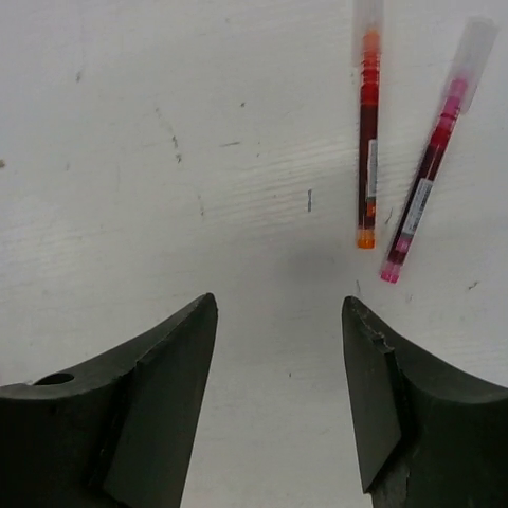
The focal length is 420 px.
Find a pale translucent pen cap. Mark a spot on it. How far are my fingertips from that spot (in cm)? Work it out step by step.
Where the fingertips would meet: pixel (278, 306), depth ≈ 14.9 cm
Pale translucent pen cap: pixel (479, 34), depth ≈ 21.0 cm
Forward = object depth − fingertip depth = 21.0 − 14.9 = 6.1 cm
Right of the fingertips ≈ 10.1 cm
Down from the fingertips ≈ -13.2 cm
Straight-line distance = √(forward² + right² + down²) = √(6.1² + 10.1² + (-13.2)²) = 17.7 cm
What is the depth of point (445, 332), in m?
0.237
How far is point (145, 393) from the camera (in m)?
0.081
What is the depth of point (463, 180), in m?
0.223
